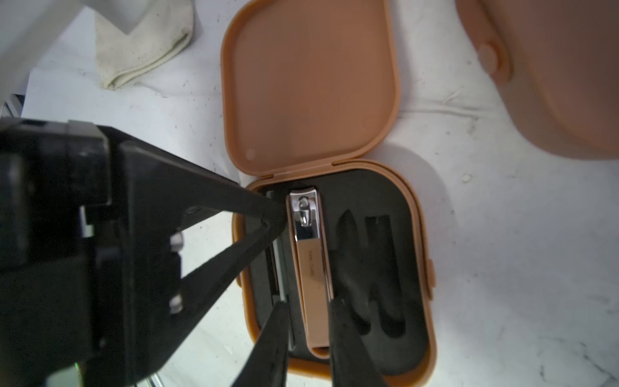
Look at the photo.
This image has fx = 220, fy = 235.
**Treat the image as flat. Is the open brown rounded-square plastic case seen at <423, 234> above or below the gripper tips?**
above

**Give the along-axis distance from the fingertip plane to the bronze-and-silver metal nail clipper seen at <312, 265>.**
about 0.025 meters

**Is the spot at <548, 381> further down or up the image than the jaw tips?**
down

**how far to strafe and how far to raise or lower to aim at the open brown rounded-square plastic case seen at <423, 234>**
right 0.054 meters, up 0.025 meters

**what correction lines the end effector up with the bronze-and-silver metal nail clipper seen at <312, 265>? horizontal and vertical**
right 0.003 meters, up 0.002 meters

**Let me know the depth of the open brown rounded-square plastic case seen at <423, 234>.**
about 0.101 meters

